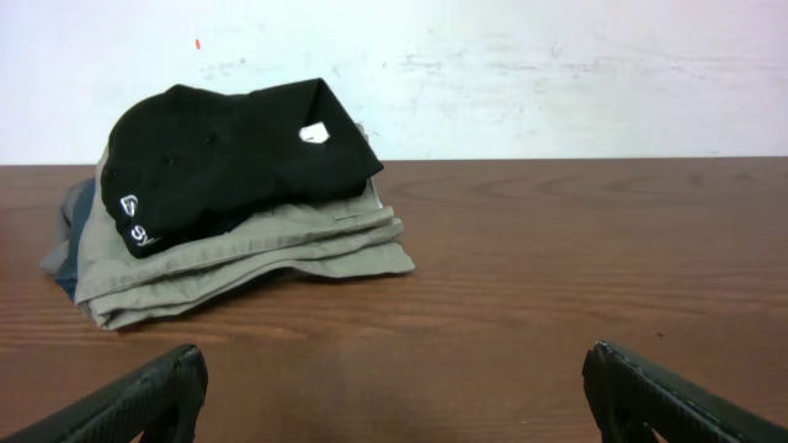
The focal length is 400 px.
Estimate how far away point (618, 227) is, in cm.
46.7
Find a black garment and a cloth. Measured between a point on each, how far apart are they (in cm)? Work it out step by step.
Black garment: at (212, 159), depth ~ 33.5 cm
Cloth: at (333, 239), depth ~ 35.9 cm
Offset across the image ~ 12.0 cm
Depth offset = 35.9 - 33.5 = 2.4 cm
Total distance = sqrt(offset across the image**2 + depth offset**2) = sqrt(12.0**2 + 2.4**2) = 12.2 cm
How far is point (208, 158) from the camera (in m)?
0.336
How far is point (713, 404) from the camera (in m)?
0.066
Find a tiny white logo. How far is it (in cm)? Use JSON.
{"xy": [129, 201], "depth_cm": 31.1}
